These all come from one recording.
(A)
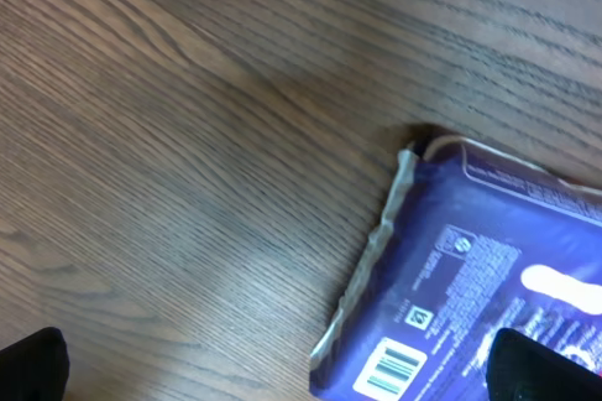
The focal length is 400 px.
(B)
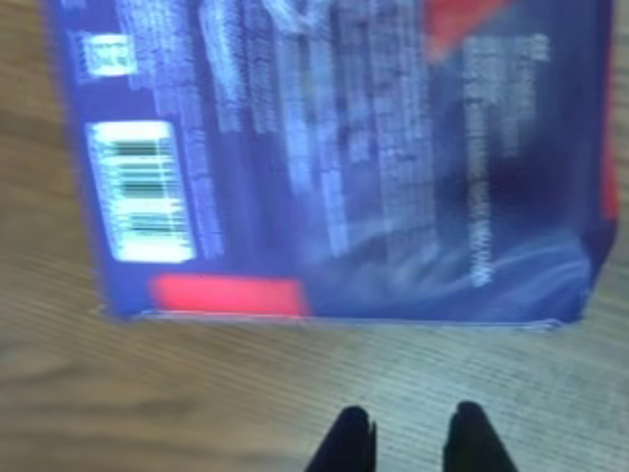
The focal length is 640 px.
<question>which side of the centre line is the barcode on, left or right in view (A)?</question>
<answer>right</answer>
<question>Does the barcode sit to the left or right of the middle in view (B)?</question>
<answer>left</answer>
